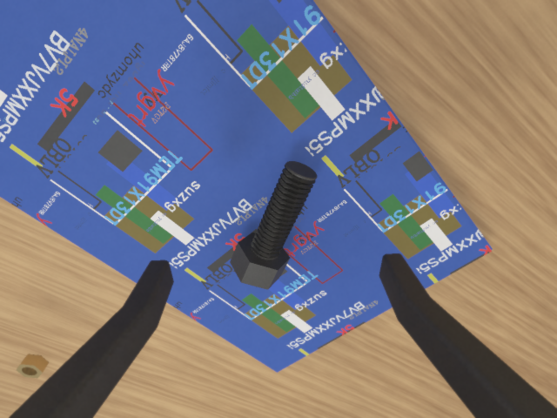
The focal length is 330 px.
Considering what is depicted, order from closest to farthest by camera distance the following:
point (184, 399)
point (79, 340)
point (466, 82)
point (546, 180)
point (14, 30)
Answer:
point (14, 30)
point (466, 82)
point (546, 180)
point (79, 340)
point (184, 399)

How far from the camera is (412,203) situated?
0.170 metres

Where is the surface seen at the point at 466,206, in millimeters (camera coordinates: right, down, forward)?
(107, -1, 184)

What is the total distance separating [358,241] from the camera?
0.182 metres

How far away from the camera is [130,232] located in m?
0.176

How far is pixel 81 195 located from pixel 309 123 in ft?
0.389

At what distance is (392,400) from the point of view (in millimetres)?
286

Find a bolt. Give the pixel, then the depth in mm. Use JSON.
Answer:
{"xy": [273, 229], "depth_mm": 154}

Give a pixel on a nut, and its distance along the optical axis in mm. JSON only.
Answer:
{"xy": [32, 366], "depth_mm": 238}

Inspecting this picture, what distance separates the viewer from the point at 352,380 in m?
0.270

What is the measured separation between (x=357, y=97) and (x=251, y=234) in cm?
8.6

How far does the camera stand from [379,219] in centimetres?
17.5

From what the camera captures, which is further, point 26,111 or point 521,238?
point 521,238

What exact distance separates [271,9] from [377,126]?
66 mm

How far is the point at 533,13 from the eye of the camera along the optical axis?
13.6 centimetres

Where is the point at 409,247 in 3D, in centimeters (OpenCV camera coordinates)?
(7.4, 2.2, 18.5)

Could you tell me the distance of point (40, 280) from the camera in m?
0.207

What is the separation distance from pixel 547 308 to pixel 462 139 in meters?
0.157

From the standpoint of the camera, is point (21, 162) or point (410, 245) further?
point (410, 245)

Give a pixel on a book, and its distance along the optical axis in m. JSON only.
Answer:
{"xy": [208, 154], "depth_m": 0.154}
